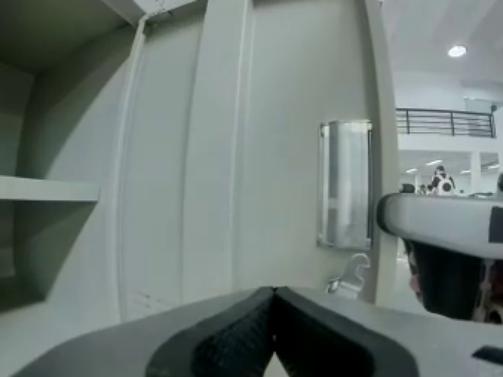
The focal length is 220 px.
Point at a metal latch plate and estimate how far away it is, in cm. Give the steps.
Pixel: (346, 184)
Endpoints: (343, 248), (345, 120)
Apparent size = √((345 - 343)² + (248 - 120)²) = 128 px
True size ≈ 8.7 cm
Distance = focal length × true size / apparent size = 220 × 8.7 / 128 = 15.0 cm
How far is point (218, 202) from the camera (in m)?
0.168
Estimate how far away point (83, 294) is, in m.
0.236
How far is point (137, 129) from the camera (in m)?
0.220
